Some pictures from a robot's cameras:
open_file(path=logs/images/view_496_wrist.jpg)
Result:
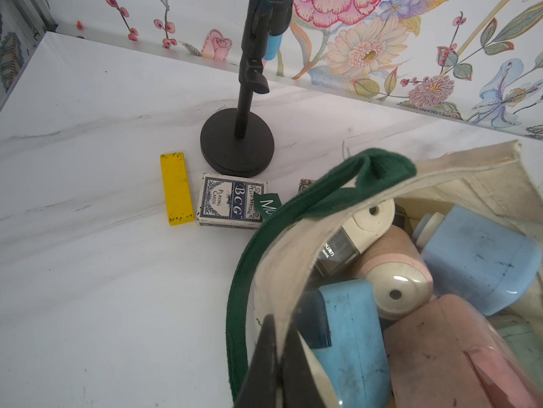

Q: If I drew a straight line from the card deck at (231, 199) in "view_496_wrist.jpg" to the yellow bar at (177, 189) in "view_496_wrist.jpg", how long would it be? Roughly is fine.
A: It comes to 0.07m.
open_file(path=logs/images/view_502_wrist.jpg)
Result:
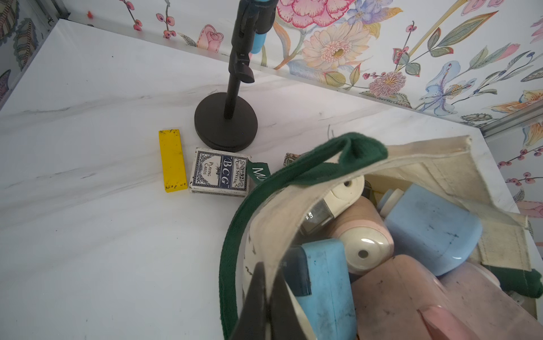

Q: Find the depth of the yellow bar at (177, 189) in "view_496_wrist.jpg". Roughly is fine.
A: Maybe 0.30m.
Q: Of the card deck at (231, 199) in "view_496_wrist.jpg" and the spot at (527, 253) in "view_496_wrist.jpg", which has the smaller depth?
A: Closer: the spot at (527, 253) in "view_496_wrist.jpg"
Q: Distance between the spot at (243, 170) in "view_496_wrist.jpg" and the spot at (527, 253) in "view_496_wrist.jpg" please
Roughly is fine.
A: About 0.29m apart.
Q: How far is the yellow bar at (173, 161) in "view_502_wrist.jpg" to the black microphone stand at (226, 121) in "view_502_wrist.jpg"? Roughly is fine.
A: It comes to 0.10m.
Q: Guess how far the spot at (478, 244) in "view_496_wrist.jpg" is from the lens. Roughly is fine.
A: I'd say 0.16m.
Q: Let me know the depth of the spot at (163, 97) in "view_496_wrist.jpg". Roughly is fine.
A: Depth: 0.36m.
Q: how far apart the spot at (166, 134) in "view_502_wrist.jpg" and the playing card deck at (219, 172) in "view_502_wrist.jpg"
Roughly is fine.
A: They're about 0.10m apart.
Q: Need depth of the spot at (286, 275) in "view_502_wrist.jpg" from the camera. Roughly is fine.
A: Close to 0.14m.
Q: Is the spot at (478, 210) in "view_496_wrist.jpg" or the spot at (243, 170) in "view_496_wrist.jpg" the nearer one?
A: That's the spot at (478, 210) in "view_496_wrist.jpg".
